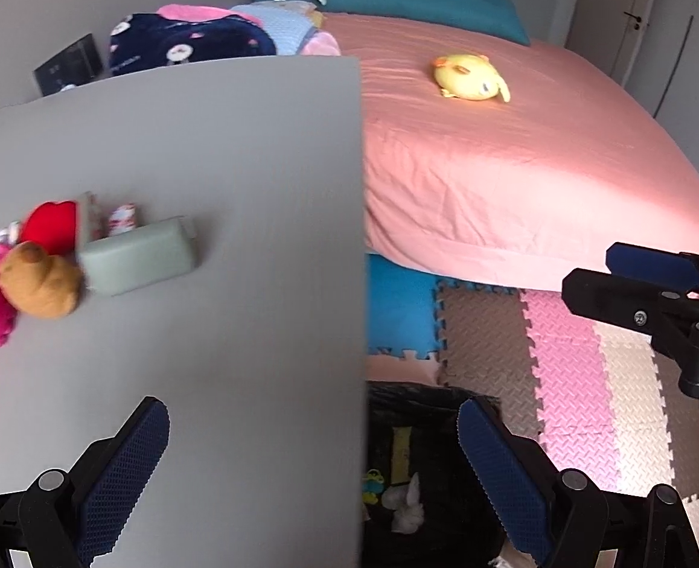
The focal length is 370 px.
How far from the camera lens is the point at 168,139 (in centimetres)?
24.7

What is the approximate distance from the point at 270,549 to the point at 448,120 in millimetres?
914

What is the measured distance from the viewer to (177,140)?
24.6 centimetres

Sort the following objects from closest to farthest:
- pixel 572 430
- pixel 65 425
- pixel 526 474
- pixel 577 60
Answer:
1. pixel 526 474
2. pixel 65 425
3. pixel 572 430
4. pixel 577 60

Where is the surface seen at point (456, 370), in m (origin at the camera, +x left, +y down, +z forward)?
(-0.289, 0.227, 0.950)

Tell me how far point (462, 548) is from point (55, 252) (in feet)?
2.696

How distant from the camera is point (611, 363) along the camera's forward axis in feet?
3.201

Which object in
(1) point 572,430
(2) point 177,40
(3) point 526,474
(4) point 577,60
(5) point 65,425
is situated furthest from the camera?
(4) point 577,60

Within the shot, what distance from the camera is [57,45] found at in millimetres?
375

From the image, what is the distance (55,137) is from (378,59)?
1.050 m

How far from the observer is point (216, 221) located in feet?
0.641

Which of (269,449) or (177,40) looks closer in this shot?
(269,449)

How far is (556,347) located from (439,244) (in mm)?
495

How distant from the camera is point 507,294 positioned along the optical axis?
43.41 inches

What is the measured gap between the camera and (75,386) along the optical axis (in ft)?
0.431

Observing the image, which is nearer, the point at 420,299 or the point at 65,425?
the point at 65,425

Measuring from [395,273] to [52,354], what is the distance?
1032mm

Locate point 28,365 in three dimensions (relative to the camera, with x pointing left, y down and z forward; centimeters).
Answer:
(16.1, 3.9, 13.3)

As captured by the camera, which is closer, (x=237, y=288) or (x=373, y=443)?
(x=237, y=288)

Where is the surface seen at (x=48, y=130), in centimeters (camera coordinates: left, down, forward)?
(31.4, -17.3, 27.6)

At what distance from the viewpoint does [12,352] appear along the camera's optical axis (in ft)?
0.444

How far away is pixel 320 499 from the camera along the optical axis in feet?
0.388

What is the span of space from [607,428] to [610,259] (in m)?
1.020
